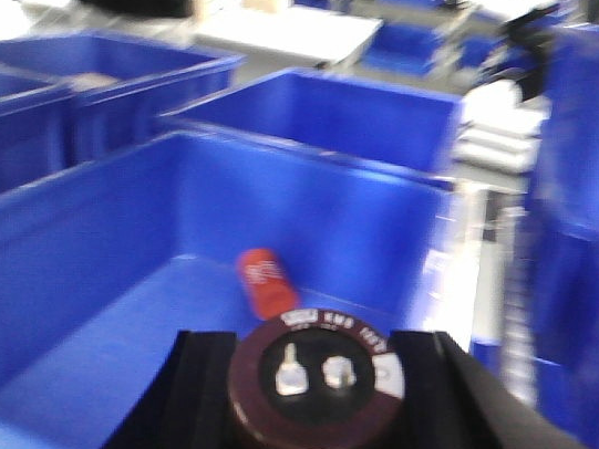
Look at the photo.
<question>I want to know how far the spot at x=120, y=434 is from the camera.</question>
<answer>around 8.2 centimetres</answer>
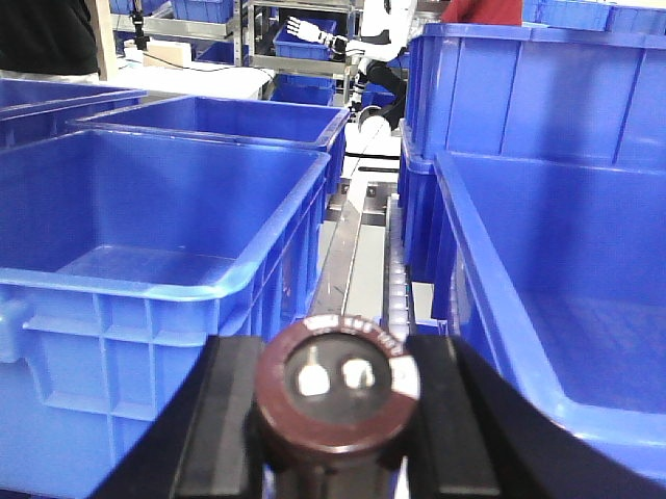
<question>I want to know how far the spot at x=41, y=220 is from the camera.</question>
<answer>around 56.1 centimetres</answer>
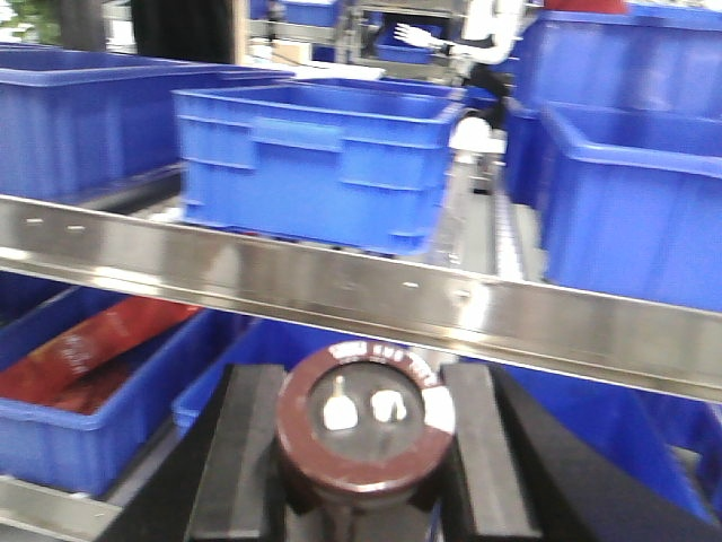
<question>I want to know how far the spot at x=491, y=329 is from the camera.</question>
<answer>around 60.8 centimetres</answer>
